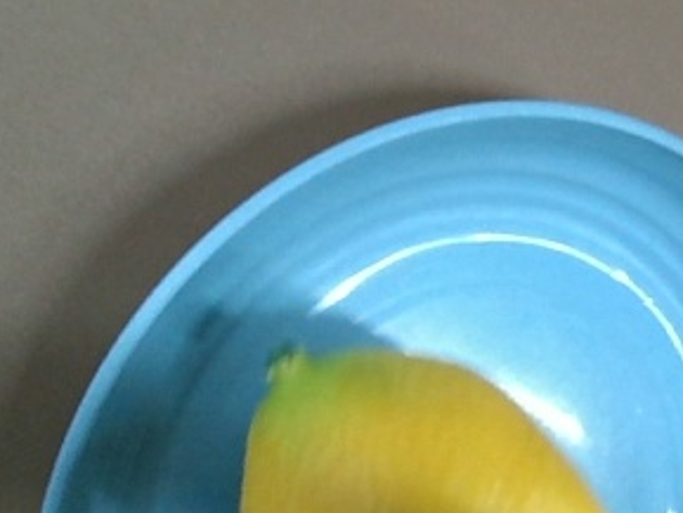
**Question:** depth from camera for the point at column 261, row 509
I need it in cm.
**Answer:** Approximately 15.8 cm.

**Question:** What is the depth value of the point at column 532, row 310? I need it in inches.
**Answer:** Approximately 8.3 in.

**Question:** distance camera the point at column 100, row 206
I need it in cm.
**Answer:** Approximately 18.6 cm.

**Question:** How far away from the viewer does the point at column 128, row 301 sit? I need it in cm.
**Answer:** Approximately 19.0 cm.

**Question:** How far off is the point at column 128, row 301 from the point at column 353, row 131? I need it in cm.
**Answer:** Approximately 5.8 cm.

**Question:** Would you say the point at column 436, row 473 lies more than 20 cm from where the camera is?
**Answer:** No.

